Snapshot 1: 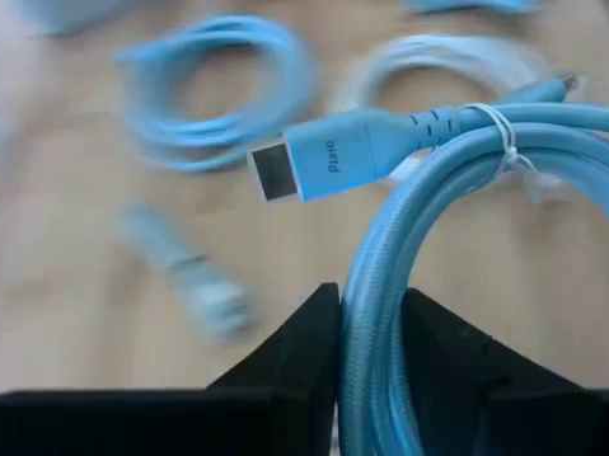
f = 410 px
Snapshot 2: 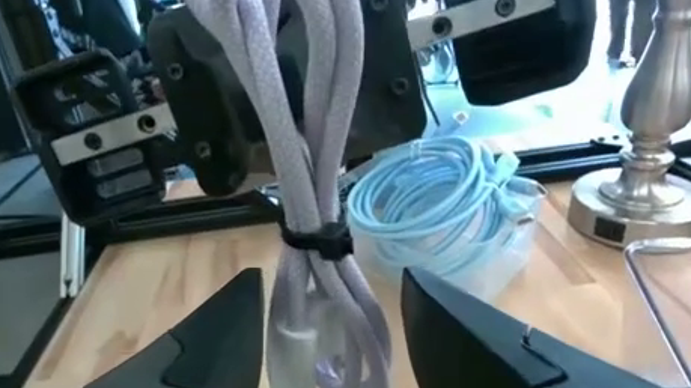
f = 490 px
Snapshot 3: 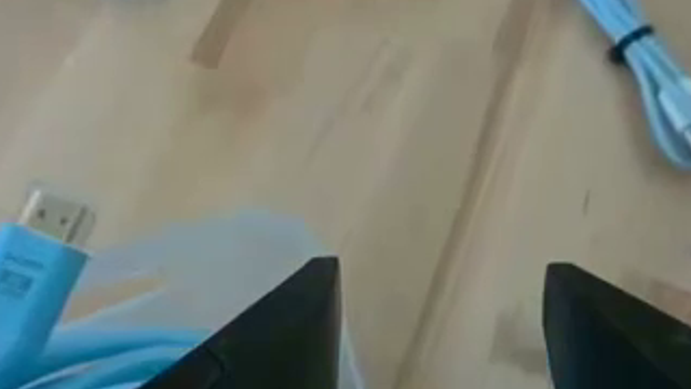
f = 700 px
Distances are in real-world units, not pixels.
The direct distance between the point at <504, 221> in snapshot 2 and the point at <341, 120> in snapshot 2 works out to 15.1 inches.
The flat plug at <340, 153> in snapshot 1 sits 4.0 inches from the camera.
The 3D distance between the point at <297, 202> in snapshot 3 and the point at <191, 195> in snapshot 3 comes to 1.5 inches.
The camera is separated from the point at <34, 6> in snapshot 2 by 20.1 inches.
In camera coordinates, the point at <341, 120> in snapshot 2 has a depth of 3.5 inches.
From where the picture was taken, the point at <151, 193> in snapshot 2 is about 6.9 inches away.
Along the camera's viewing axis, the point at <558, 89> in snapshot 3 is 10.3 inches out.
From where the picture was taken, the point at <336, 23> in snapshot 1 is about 14.3 inches away.
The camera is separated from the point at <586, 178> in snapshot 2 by 23.4 inches.
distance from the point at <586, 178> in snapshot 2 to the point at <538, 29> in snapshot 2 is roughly 19.0 inches
